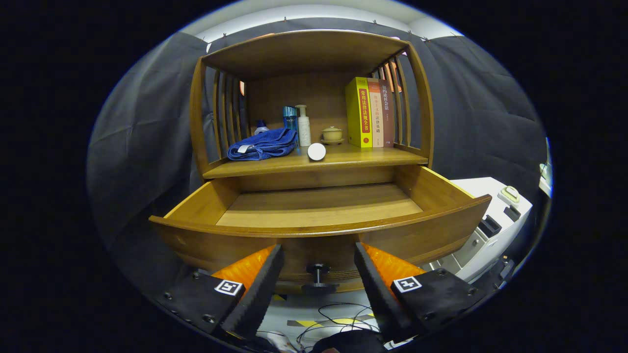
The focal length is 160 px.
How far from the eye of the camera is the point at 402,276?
3.09 inches

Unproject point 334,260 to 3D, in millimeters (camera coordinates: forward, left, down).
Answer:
(158, -18, 98)

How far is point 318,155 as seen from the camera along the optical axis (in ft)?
1.069

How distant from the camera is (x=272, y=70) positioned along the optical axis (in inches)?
17.22

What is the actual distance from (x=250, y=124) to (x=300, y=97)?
0.247m

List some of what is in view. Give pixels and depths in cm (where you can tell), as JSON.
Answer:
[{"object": "folded blue towel", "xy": [262, 144], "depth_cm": 40.2}, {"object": "white machine", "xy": [490, 225]}, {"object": "small lidded cup", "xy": [332, 133], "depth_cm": 56.1}, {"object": "wooden drawer", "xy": [319, 208], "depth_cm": 38.8}, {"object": "white pump bottle", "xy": [303, 126], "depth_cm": 57.3}, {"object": "countertop", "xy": [363, 157], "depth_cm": 35.1}]

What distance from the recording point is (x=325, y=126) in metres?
0.614

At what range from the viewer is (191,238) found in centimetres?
15.1

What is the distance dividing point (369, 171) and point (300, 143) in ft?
0.964

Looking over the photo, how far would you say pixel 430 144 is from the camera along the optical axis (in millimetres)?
297

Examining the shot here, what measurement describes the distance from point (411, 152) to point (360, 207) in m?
0.227

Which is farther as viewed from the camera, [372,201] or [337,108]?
[337,108]

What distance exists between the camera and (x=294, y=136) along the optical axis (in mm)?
487

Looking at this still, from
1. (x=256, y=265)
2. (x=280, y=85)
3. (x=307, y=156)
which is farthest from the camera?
(x=280, y=85)

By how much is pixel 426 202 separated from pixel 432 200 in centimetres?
2.8

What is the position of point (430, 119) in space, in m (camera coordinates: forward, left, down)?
(0.271, -0.253, -0.164)

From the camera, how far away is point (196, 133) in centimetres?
28.5

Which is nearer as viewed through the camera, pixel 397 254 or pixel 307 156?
pixel 397 254
